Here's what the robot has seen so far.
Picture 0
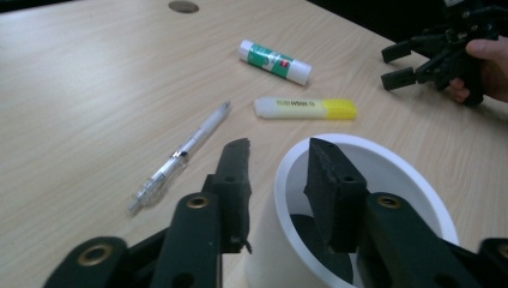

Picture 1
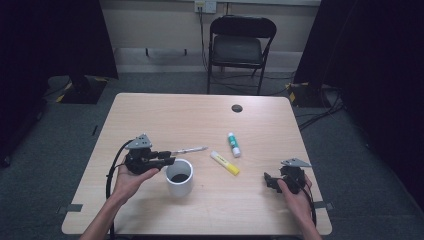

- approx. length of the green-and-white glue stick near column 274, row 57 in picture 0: 96 millimetres
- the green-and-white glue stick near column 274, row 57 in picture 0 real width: 26 millimetres
